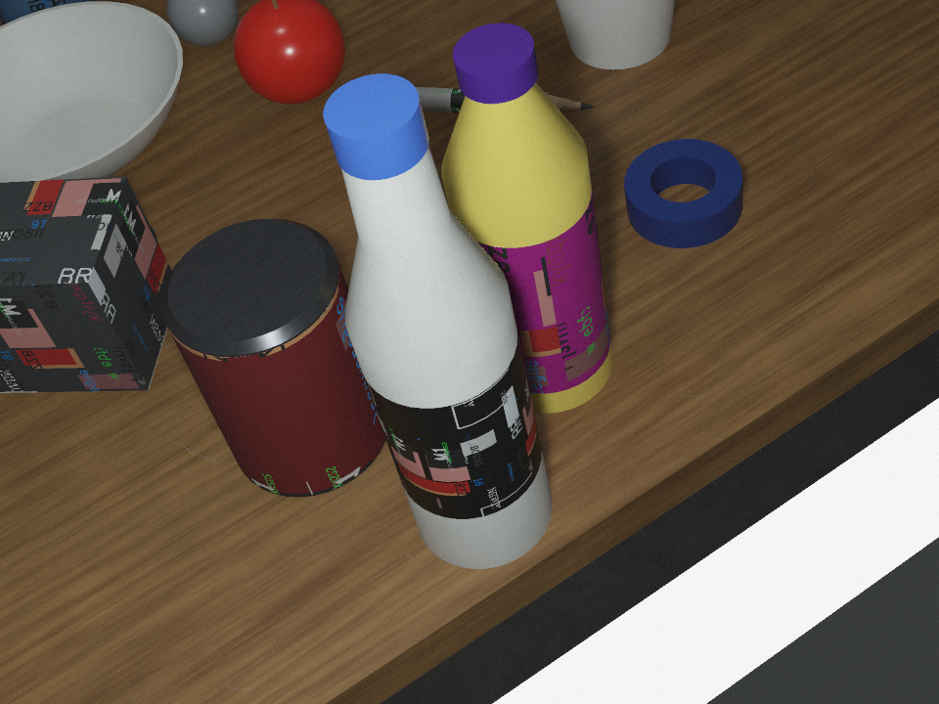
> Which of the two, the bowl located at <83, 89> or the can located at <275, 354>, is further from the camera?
The bowl.
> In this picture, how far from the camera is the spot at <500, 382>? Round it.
About 0.49 m.
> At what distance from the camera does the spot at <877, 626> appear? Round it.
About 0.23 m.
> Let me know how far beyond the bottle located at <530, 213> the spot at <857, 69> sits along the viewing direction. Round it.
About 0.21 m.
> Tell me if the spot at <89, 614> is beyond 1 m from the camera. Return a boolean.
False
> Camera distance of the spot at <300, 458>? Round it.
About 0.59 m.
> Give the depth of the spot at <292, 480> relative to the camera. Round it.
About 0.60 m.
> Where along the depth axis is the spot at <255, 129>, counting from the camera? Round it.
About 0.78 m.
